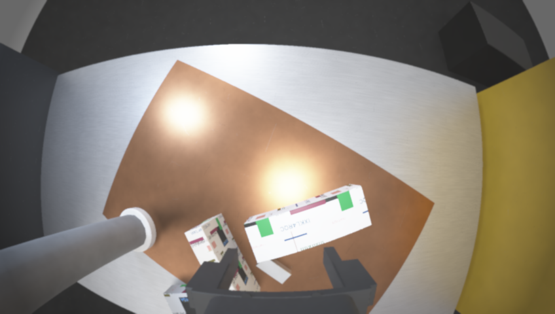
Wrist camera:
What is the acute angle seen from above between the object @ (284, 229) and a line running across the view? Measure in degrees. 18
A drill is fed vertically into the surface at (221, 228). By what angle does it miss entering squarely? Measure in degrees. 90
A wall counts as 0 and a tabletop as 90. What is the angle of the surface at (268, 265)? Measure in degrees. 90
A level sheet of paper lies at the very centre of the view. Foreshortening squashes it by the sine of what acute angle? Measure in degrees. 85
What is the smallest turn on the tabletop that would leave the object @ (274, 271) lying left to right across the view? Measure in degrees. 39
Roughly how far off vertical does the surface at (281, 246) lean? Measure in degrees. 90
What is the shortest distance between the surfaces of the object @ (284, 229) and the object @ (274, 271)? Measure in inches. 0.2
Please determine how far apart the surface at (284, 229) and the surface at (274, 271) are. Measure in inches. 3.7
